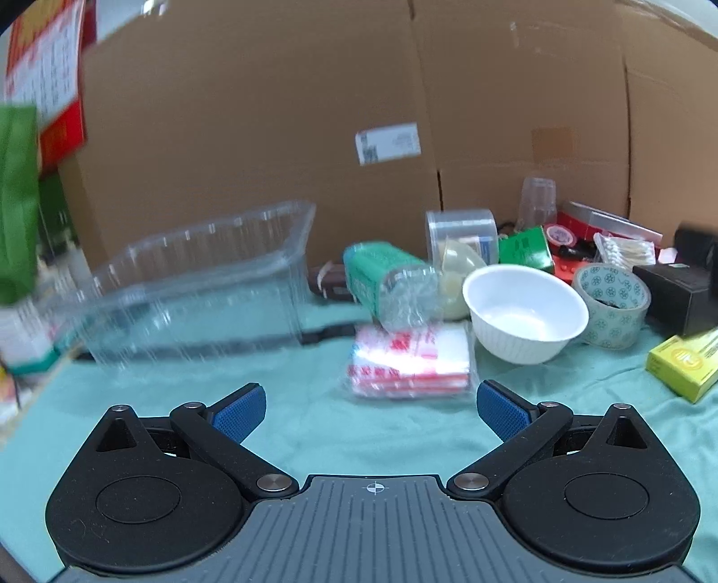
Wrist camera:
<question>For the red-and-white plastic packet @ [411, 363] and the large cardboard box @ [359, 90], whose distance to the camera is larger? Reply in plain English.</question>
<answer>Looks like the large cardboard box.</answer>
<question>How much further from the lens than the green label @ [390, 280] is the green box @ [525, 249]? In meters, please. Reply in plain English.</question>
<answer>About 0.092 metres.</answer>
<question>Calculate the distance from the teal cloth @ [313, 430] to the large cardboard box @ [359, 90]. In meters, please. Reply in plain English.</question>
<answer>Around 0.383 metres.</answer>
